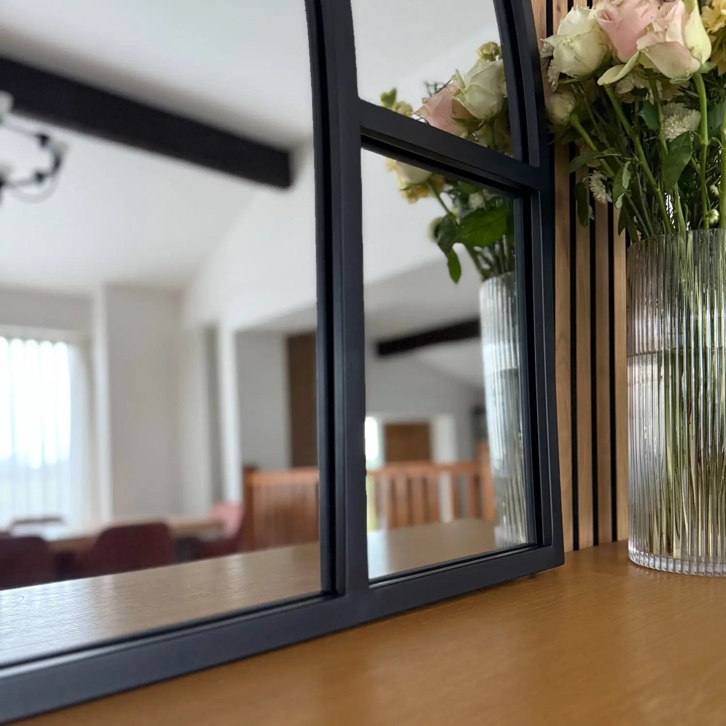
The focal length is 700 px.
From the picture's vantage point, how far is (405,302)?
4098mm

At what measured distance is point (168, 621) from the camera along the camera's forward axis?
19.0 inches

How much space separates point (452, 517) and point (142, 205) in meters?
2.39

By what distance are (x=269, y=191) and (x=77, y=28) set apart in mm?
1529

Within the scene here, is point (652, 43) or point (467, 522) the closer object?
point (652, 43)

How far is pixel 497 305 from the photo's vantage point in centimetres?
77

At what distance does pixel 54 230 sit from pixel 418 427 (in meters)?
3.82

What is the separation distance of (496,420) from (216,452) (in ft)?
13.8

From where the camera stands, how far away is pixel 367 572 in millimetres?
508

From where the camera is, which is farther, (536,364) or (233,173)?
(233,173)

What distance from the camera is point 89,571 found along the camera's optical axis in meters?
2.84

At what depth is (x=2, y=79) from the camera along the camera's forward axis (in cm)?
249

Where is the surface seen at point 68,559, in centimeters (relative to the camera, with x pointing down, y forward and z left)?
(88, 312, 131)

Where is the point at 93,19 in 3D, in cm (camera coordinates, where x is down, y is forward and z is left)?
(-124, 254, 97)

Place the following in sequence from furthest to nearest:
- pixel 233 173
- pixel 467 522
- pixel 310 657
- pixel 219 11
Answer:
pixel 233 173 > pixel 219 11 > pixel 467 522 > pixel 310 657

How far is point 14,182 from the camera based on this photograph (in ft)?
8.68

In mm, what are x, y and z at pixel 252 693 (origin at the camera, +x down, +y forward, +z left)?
(181, 384, 61)

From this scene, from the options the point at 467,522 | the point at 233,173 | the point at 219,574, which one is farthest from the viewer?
the point at 233,173

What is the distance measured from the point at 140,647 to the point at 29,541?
8.30 ft

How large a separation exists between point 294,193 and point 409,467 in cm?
177

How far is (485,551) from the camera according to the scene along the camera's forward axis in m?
0.66

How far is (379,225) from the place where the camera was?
2979 mm
